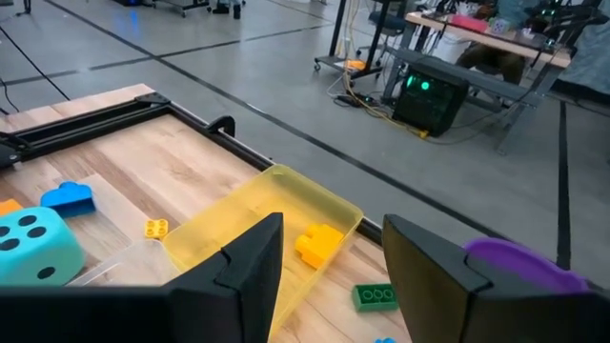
Depth of the point at (324,160) from the viewer? A rough figure will do. ~2.3 m
Which is nearer to us in this shot, the point at (302,104) or the green brick @ (375,295)? The green brick @ (375,295)
In this picture, how far from the camera is the point at (141,266)? A rough figure will do. ~0.4 m
How far from the camera would you say the point at (83,17) is? A rough figure will do. ~4.0 m
what is distance of the point at (505,31) to the camera
A rough figure will do. ~2.6 m
Depth order question: does the point at (554,139) come after the point at (222,31) going away from the camera? Write 1 for yes and 0 for no. 0
How far apart are the green brick @ (375,295) and the point at (324,160) in real space, point to point? A rough figure will do. ~1.8 m
Distance, the point at (302,104) to the point at (222,31)? A rough figure will do. ~2.3 m
